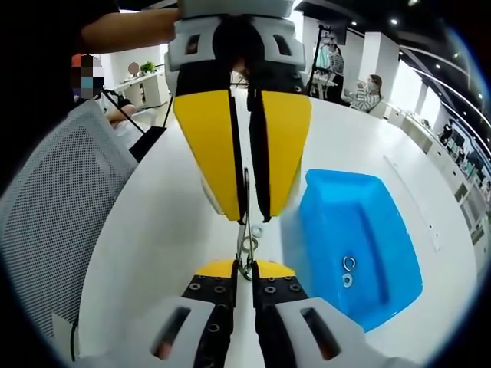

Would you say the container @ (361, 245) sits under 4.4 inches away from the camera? No
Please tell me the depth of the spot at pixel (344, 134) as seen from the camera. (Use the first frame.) 14.7 inches
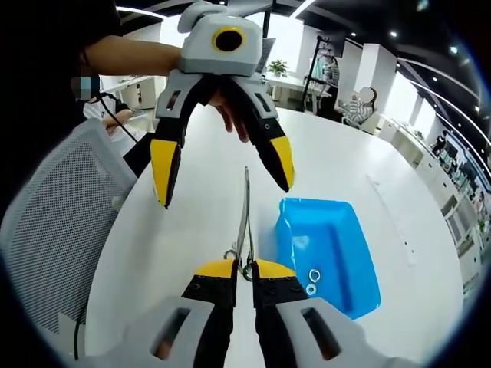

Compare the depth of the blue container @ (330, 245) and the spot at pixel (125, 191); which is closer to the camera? The blue container @ (330, 245)
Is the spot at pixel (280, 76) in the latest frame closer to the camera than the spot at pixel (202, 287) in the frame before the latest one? No
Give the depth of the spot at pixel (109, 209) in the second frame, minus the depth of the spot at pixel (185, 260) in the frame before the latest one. 2.8 inches
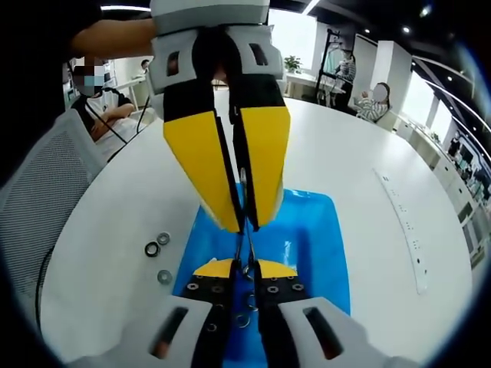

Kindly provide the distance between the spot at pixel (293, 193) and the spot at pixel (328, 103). 89.5 inches
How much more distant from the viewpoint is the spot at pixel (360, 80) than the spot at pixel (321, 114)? 76.4 inches
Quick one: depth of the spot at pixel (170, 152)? 10.7 inches
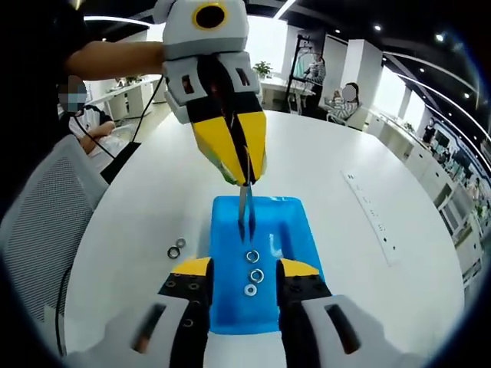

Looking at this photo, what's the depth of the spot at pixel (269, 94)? 97.6 inches
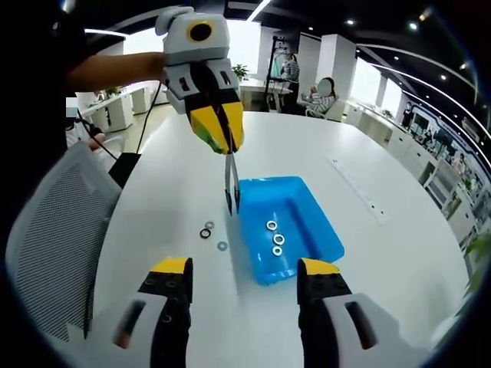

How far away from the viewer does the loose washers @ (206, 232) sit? 9.8 inches
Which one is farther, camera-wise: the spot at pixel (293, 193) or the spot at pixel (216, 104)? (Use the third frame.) The spot at pixel (216, 104)
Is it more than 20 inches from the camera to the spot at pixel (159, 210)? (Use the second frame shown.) No
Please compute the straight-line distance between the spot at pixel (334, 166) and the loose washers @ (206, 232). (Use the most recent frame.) 16.0 inches
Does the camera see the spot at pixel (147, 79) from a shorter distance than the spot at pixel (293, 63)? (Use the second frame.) Yes
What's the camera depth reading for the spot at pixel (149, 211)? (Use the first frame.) 7.1 inches
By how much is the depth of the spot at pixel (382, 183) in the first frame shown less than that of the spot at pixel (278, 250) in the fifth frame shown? 2.7 inches
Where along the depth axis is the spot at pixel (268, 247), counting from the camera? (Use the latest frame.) 9.3 inches
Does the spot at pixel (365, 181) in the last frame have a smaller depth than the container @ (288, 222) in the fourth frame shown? No
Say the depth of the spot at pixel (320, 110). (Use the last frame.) 70.4 inches
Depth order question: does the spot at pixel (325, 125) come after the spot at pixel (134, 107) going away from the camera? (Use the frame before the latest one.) No
